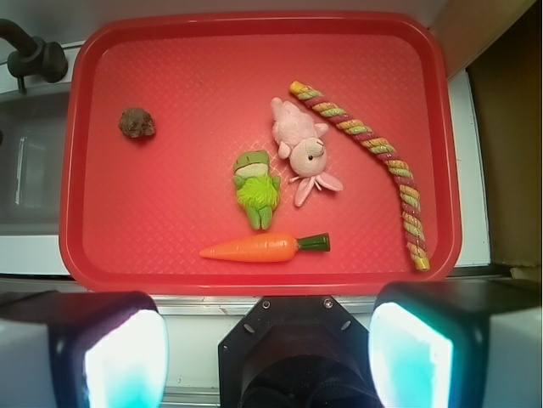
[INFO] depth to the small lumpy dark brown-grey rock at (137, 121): 28 cm
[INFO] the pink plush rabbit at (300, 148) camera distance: 27 cm
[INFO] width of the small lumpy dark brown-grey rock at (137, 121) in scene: 3 cm
